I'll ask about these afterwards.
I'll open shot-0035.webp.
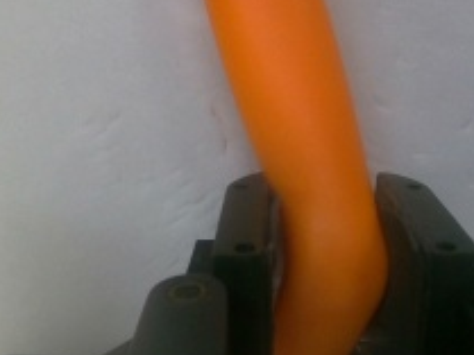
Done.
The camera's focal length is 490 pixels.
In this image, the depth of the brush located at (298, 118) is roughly 8.0 centimetres.
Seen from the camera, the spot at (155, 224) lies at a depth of 11.3 centimetres.
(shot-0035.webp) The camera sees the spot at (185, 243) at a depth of 11.1 centimetres.
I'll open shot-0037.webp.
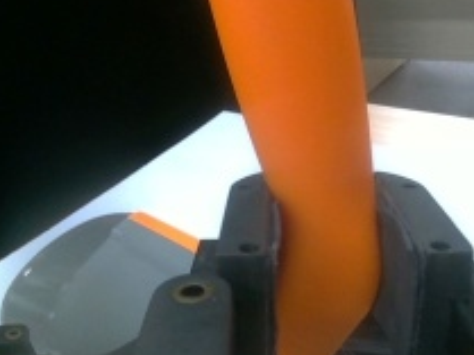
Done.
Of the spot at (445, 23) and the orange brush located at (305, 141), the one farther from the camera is the spot at (445, 23).
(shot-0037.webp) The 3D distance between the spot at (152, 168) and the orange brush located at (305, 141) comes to 48.3 centimetres.
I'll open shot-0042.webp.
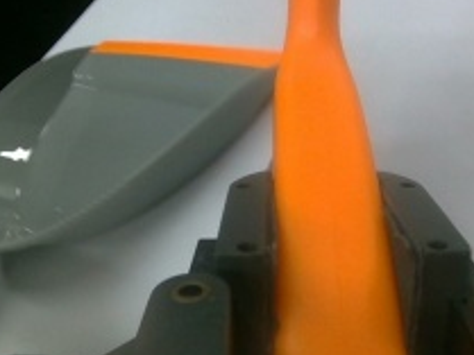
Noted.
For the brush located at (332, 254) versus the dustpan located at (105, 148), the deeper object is the dustpan.
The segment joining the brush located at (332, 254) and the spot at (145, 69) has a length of 22.8 centimetres.
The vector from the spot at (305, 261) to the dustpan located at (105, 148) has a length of 20.3 centimetres.
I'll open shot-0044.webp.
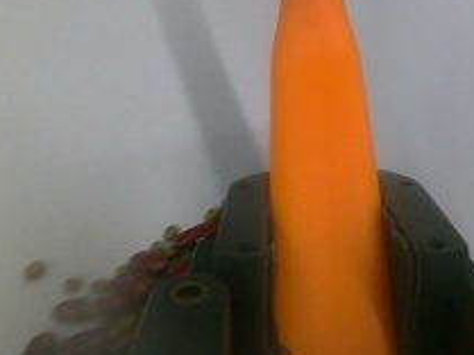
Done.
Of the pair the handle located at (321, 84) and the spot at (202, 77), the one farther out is the spot at (202, 77).
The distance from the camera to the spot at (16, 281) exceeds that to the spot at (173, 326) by 8.8 centimetres.
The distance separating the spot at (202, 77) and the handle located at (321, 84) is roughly 10.4 centimetres.
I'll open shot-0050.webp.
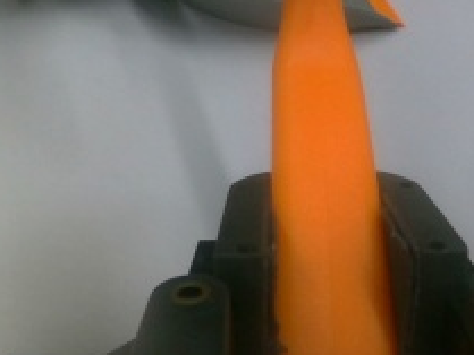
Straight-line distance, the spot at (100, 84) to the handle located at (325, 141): 20.5 centimetres.
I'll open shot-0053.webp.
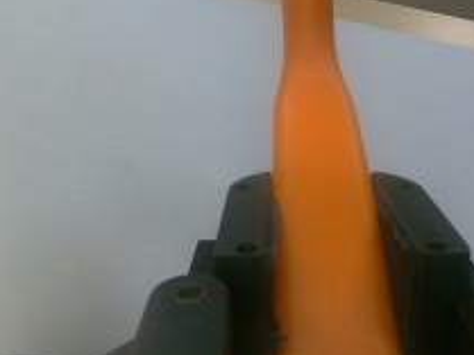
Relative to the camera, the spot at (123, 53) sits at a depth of 31.4 centimetres.
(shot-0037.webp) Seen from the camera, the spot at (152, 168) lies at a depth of 55.4 centimetres.
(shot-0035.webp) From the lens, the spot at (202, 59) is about 11.9 centimetres away.
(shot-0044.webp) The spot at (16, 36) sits 19.8 centimetres from the camera.
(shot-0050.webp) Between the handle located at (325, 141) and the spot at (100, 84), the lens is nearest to the handle located at (325, 141).
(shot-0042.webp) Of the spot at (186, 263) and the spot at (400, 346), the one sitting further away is the spot at (186, 263).
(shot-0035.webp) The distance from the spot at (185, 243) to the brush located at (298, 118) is 4.5 centimetres.
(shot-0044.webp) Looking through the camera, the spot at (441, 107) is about 19.3 centimetres away.
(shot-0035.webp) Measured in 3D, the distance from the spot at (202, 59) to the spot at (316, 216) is 5.7 centimetres.
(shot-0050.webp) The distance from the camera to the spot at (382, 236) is 8.7 centimetres.
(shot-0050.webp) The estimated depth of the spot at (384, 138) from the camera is 23.7 centimetres.
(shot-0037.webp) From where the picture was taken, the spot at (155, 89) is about 104.3 centimetres away.
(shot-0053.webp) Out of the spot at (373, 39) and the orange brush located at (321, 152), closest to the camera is the orange brush located at (321, 152).
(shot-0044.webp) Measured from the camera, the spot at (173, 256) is 15.6 centimetres away.
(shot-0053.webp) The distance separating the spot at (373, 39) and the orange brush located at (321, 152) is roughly 25.9 centimetres.
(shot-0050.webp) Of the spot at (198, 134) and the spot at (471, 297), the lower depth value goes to the spot at (471, 297).
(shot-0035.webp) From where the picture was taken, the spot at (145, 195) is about 11.5 centimetres away.
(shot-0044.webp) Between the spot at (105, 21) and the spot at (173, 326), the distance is 17.0 centimetres.
